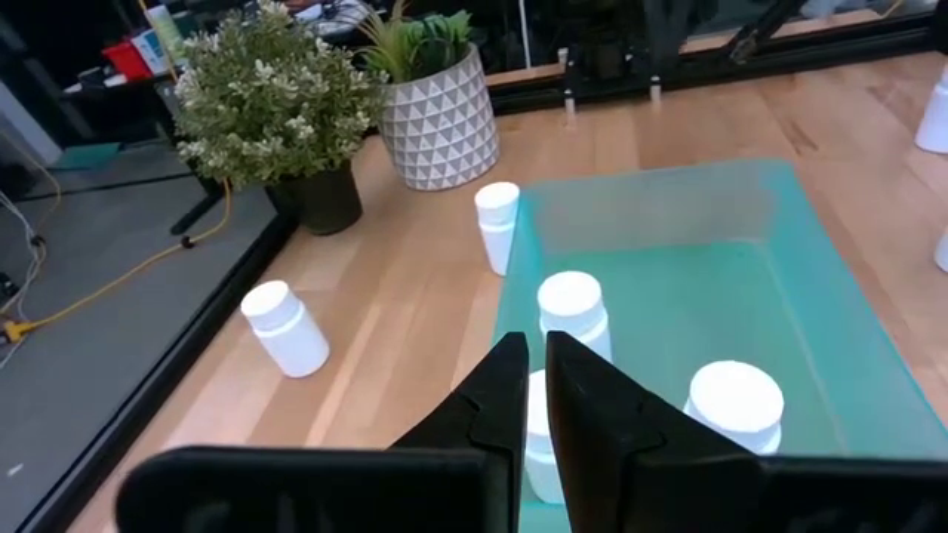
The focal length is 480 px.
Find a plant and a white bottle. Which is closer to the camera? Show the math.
Plant: pixel (282, 104), depth ~ 40.9 cm
White bottle: pixel (285, 326), depth ~ 34.9 cm
Depths: 34.9 < 40.9
Closer to the camera: white bottle
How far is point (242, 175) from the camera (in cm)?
42.7
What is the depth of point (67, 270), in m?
2.785
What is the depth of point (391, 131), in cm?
51.9
